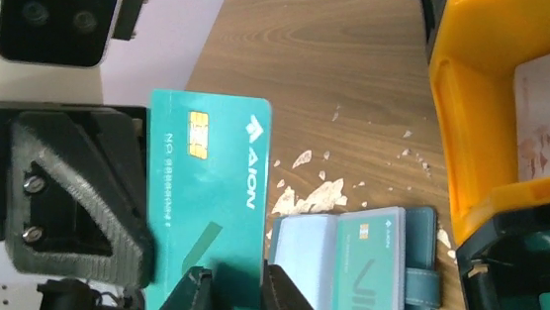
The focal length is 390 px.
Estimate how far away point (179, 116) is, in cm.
9.7
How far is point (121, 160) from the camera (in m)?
0.142
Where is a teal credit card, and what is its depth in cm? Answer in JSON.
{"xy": [368, 292], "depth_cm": 25.6}
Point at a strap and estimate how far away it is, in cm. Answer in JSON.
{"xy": [421, 282], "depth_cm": 23.1}
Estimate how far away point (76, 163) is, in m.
0.131
